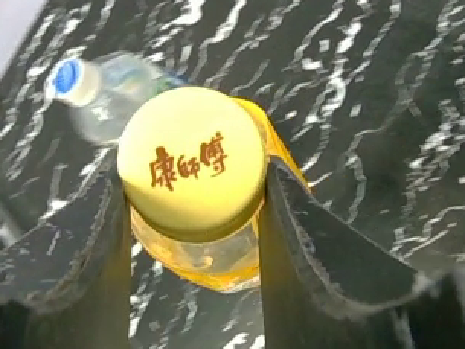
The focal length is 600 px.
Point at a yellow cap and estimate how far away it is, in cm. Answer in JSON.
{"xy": [192, 160], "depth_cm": 11.8}
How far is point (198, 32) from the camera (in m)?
0.62
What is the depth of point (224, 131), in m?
0.12
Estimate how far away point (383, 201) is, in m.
0.46
